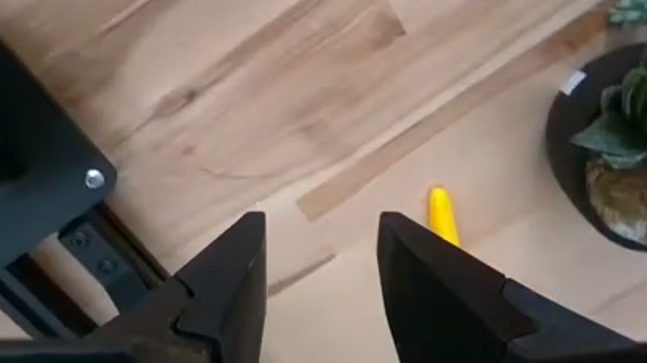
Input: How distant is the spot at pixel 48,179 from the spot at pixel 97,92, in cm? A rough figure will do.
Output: 5 cm.
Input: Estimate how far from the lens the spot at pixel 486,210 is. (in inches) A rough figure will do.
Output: 12 in.
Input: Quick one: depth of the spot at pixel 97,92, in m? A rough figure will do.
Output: 0.25 m.
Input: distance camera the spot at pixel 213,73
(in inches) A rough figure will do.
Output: 10 in.
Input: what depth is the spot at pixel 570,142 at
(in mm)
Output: 246 mm.
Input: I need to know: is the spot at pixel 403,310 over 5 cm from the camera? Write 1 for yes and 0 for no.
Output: 1
